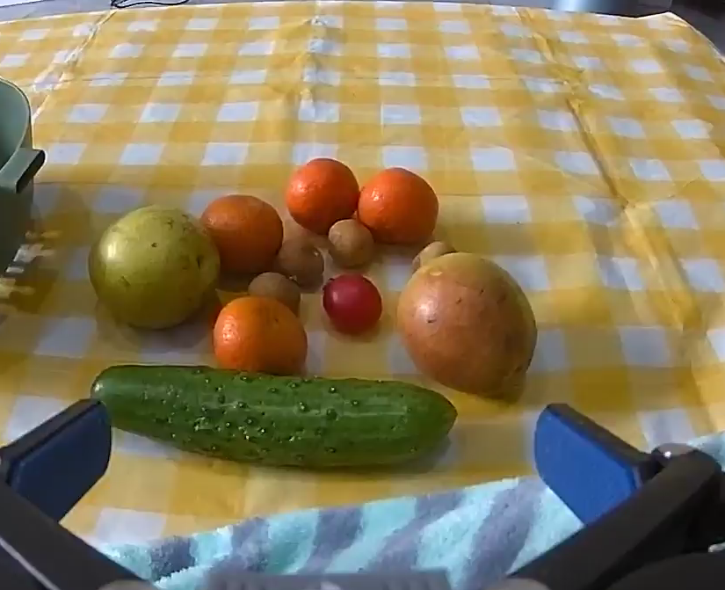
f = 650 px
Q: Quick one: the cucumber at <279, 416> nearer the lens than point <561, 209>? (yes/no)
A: yes
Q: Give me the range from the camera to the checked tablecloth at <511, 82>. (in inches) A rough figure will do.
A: 21 inches
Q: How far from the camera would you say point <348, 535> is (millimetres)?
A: 222 millimetres
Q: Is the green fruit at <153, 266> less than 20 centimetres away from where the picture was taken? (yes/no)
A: no
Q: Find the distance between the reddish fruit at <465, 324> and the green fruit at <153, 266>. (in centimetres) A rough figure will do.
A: 14 centimetres
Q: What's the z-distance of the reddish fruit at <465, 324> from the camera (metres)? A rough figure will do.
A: 0.28 metres
